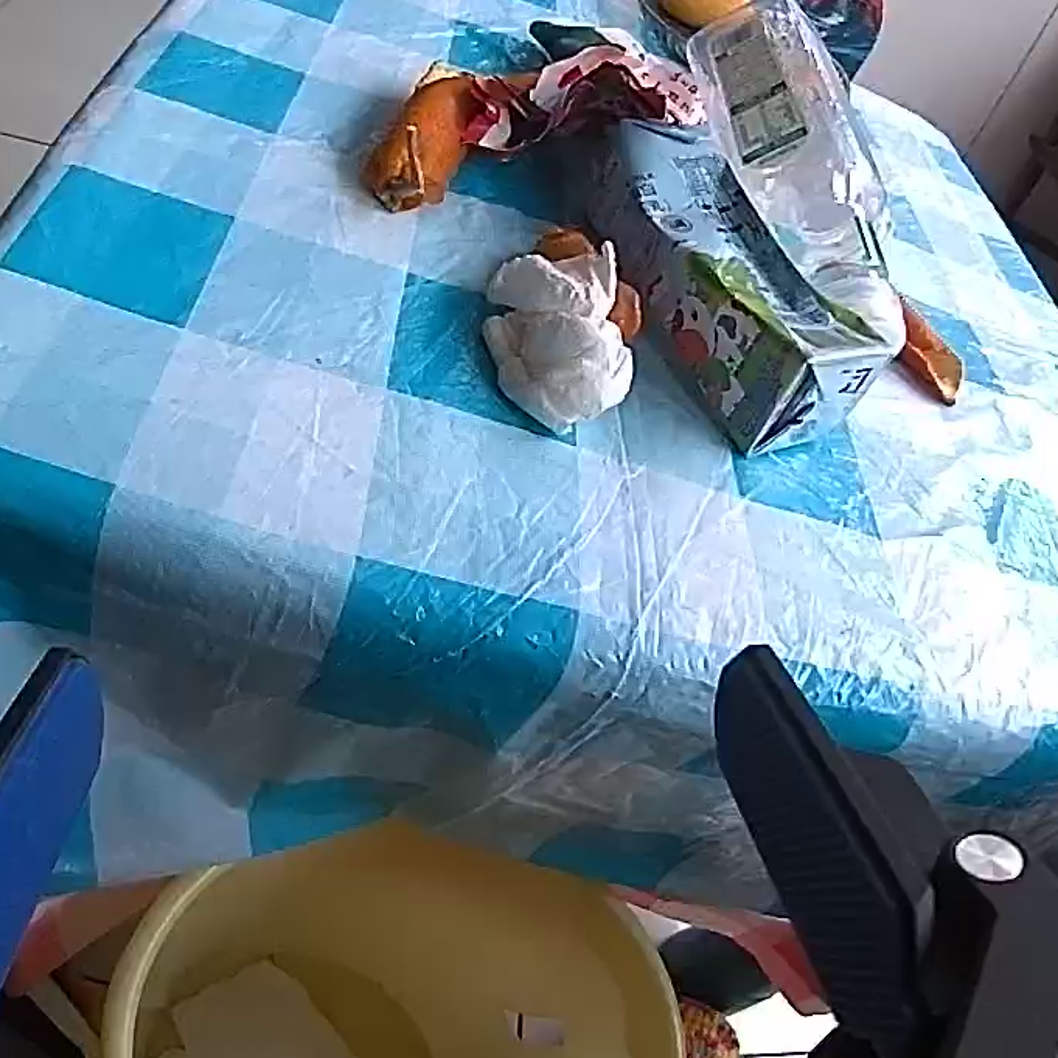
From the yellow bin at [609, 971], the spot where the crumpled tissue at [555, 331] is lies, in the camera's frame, 45 millimetres to the left, 257 millimetres up and 85 millimetres back.
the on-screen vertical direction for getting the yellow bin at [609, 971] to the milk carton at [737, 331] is up
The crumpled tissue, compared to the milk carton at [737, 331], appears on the left side in the image.
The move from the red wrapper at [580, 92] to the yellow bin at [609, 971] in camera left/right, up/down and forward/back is 25 millimetres to the right, 346 millimetres down and 26 millimetres forward.
